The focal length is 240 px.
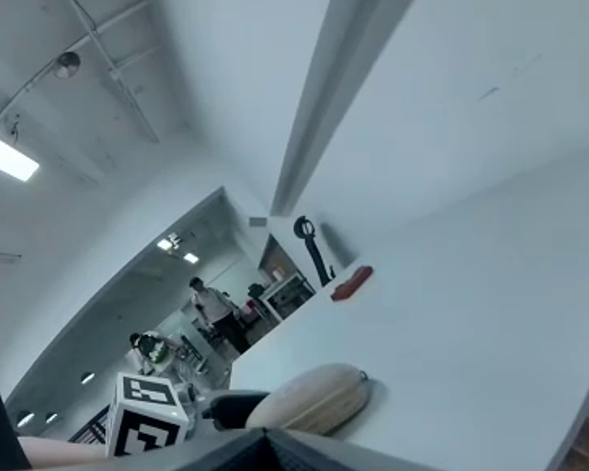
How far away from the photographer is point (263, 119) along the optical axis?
147.9cm

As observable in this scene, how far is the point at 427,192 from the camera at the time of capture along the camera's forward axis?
1.03m

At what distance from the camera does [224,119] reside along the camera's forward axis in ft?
6.31

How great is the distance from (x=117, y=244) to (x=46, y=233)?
103.4 cm

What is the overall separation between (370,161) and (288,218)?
1.45 m

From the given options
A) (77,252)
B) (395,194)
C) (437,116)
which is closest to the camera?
(437,116)

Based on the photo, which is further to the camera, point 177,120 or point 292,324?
point 177,120

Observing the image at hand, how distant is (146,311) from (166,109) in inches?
132.04

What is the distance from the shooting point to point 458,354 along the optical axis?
219 millimetres

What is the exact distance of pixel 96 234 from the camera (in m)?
2.30

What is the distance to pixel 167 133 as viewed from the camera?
2712 millimetres

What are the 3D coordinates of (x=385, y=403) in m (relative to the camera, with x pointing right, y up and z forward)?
(0.105, -0.175, 0.219)

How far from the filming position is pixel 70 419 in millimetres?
2812

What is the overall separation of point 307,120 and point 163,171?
2.00 meters

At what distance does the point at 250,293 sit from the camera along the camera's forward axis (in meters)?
4.36

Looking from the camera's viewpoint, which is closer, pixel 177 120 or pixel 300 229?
pixel 300 229

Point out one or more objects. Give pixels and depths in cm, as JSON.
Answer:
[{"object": "pouch", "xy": [312, 398], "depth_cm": 22.4}]

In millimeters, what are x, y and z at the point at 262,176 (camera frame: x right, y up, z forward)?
(-265, 503, 2105)
